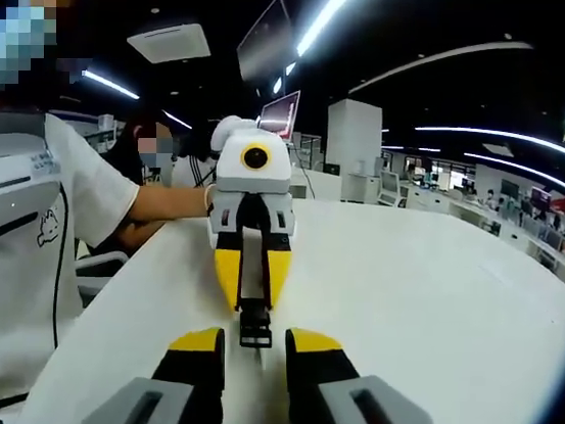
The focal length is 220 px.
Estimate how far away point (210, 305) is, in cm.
17.8
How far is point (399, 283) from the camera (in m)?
0.21
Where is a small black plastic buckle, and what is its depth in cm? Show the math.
Position in the image: (253, 318)
Opposite edges: (240, 323), (270, 323)
Apparent span = 270 - 240 = 30 px
Physical span ~ 2.0 cm
Distance = focal length * physical span / apparent span = 220 * 2.0 / 30 = 14.7 cm
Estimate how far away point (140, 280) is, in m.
0.20
